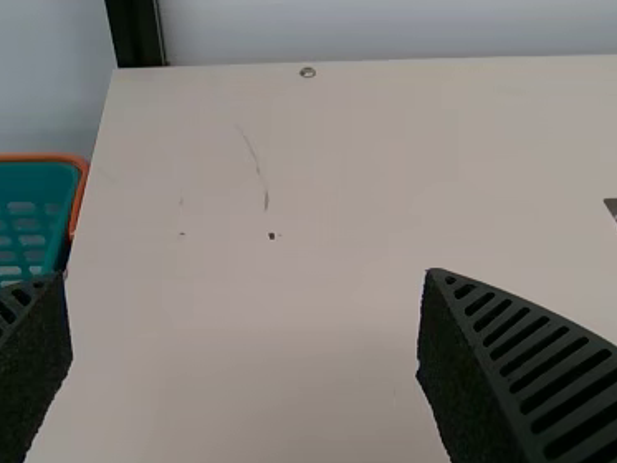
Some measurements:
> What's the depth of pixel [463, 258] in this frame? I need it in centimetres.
About 41.3 centimetres
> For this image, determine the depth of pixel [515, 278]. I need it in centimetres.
About 40.2 centimetres
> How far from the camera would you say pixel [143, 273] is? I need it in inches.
About 15.5 inches
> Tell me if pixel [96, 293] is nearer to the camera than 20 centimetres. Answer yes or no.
No
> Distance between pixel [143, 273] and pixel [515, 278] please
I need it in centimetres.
About 22.9 centimetres
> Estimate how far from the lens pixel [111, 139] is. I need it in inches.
About 19.4 inches
